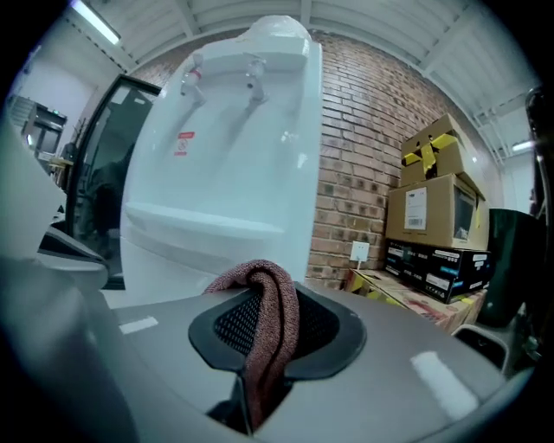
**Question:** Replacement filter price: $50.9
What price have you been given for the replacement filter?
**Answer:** $50.9

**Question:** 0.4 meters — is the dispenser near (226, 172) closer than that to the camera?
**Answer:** Yes.

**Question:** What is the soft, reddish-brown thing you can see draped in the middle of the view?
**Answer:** It is a piece of cloth.

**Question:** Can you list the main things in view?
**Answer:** I can see a white water dispenser, a reddish-brown cloth, a brick wall, some stacked boxes and a dark-framed glass door.

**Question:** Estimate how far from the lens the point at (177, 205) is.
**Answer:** ~0.162 meters.

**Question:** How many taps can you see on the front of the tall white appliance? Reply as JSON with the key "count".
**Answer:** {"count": 2}

